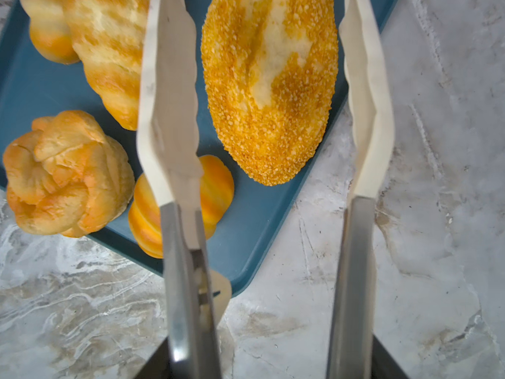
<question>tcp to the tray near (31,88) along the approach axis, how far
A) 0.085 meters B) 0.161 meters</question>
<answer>B</answer>
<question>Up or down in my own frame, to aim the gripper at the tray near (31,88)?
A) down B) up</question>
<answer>B</answer>
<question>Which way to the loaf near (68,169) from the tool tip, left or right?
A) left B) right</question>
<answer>A</answer>
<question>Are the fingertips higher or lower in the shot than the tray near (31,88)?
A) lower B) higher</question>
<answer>A</answer>
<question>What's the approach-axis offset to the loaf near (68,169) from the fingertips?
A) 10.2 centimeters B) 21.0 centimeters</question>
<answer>A</answer>
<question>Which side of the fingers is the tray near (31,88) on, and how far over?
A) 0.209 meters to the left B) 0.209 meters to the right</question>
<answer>A</answer>
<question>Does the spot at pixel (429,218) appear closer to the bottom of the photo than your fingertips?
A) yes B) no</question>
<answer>B</answer>
